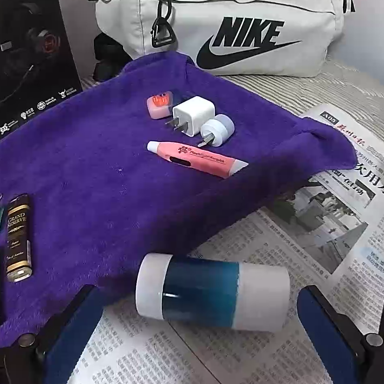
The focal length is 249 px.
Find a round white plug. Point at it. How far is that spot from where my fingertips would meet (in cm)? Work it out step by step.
Where the fingertips would meet: pixel (199, 282), depth ≈ 13.1 cm
Round white plug: pixel (217, 130), depth ≈ 19.4 cm
Forward = object depth - fingertip depth = 19.4 - 13.1 = 6.3 cm
Right of the fingertips ≈ 1.5 cm
Down from the fingertips ≈ -10.6 cm
Distance = sqrt(forward^2 + right^2 + down^2) = sqrt(6.3^2 + 1.5^2 + (-10.6)^2) = 12.4 cm
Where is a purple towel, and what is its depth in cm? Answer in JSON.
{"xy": [107, 196], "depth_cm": 18.5}
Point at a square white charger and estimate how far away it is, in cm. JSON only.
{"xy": [193, 115], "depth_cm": 20.1}
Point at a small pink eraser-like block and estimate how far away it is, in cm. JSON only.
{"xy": [160, 105], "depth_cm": 22.5}
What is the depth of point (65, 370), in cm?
6.7
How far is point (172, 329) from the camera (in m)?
0.134
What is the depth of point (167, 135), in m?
0.223
